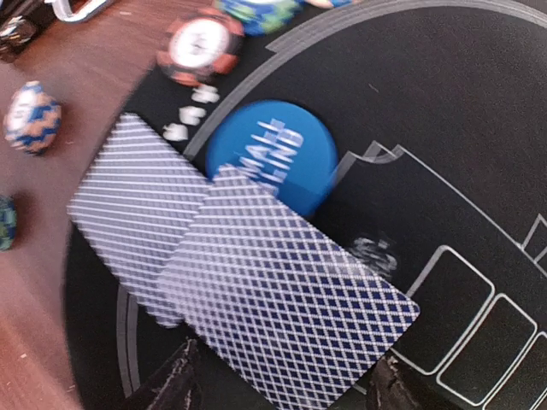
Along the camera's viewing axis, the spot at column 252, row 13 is 11.2 cm out.
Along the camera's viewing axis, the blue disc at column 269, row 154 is 10.9 cm out.
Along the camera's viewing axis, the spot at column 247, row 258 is 9.6 cm out.
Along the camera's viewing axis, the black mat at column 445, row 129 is 10.2 cm out.
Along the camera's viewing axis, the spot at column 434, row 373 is 9.3 cm out.
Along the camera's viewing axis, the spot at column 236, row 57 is 11.9 cm out.
